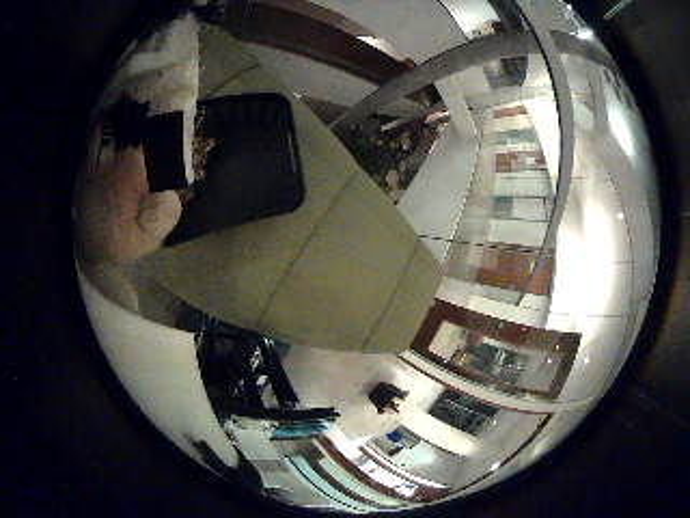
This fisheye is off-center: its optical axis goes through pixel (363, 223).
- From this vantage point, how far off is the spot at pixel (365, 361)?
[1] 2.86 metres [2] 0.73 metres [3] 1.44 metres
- 3
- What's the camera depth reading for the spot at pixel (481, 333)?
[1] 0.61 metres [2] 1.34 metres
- 2
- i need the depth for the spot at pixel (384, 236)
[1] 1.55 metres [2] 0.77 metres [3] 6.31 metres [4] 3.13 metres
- 2
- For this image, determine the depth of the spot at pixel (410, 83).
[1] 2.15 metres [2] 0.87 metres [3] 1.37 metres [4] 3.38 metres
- 4
